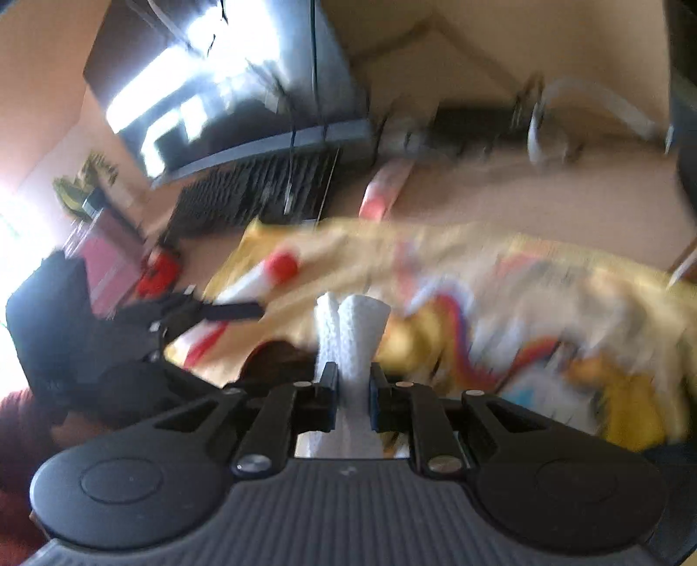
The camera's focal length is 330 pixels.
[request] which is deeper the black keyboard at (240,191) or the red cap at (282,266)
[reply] the black keyboard
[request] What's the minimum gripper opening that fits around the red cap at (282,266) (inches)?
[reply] about 1.5 in
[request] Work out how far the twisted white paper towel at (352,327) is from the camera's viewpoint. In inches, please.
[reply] about 5.1 in
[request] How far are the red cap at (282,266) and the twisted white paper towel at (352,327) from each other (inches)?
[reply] about 9.0 in
